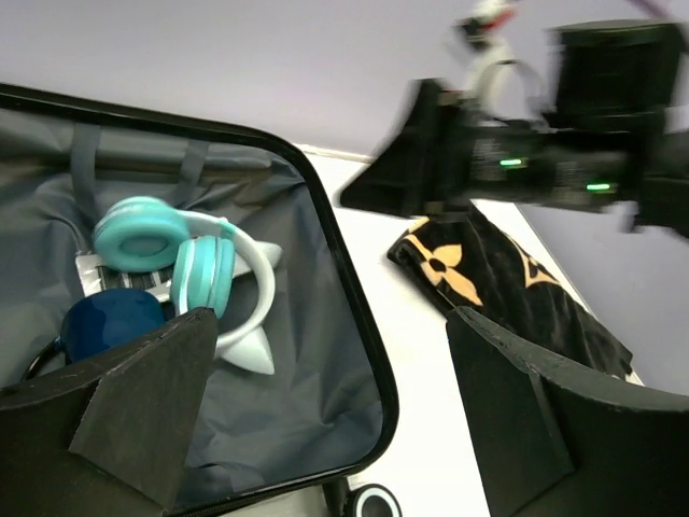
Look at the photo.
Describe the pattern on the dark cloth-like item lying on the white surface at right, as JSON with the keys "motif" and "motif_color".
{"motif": "flower-like shapes", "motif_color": "yellow-orange"}
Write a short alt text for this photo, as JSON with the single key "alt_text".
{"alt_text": "Wrist-camera view of teal and white headphones and a blue object in an open dark case, with a patterned dark cloth-like item and a robot arm to the right."}
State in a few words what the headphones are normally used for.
Listening to audio
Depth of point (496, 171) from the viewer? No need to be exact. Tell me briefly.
The camera sees point (496, 171) at a depth of 28 cm.
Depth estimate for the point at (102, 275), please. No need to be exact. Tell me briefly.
The scene depth at the point at (102, 275) is 43 cm.
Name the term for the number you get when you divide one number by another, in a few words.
The quotient
